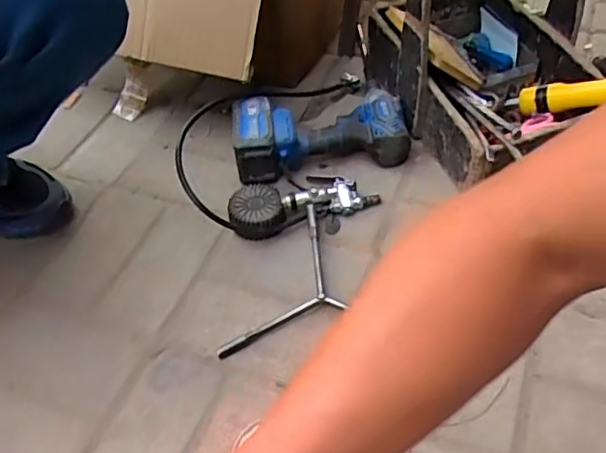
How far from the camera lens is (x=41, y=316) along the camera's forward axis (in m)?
0.715

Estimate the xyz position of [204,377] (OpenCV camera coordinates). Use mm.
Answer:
(-108, 165, 655)

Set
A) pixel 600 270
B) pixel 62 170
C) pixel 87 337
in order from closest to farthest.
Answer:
pixel 600 270 < pixel 87 337 < pixel 62 170

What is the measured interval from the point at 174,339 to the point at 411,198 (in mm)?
356

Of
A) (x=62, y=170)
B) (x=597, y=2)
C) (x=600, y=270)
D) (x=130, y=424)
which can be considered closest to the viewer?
(x=600, y=270)

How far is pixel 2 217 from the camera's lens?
0.791m

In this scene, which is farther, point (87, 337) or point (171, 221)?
point (171, 221)

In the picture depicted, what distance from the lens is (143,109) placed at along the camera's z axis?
0.970 meters

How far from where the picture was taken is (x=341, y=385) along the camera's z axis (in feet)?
0.908

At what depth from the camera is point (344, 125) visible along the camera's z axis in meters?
0.839

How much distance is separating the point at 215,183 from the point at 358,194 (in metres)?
0.205

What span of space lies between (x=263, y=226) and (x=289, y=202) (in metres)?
0.051

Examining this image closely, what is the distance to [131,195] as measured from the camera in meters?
0.839

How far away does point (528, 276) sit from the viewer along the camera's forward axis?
27.3cm

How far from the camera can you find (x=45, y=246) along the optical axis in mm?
787

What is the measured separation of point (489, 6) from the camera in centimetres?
91.8

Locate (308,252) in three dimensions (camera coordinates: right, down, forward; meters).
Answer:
(0.007, 0.031, 0.732)

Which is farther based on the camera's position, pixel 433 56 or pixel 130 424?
pixel 433 56

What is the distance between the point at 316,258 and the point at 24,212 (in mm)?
393

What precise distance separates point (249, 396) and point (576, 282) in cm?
43.6

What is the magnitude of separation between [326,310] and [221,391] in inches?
5.76

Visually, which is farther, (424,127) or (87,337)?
(424,127)

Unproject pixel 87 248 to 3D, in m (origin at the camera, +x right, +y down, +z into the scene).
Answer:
(-0.280, 0.028, 0.780)
